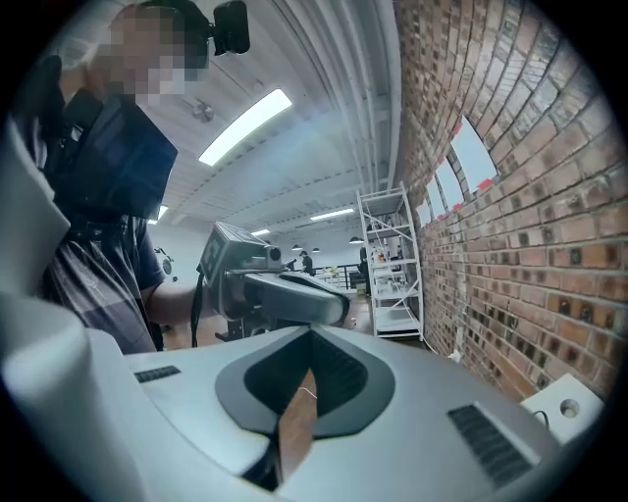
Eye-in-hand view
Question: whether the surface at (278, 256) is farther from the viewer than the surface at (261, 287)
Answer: yep

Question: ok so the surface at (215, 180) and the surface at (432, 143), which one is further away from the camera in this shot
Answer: the surface at (215, 180)

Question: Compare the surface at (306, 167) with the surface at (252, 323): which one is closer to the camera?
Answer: the surface at (252, 323)

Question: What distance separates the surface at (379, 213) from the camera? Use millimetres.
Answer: ~2397 mm

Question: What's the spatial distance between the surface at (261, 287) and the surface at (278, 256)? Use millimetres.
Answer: ~72 mm

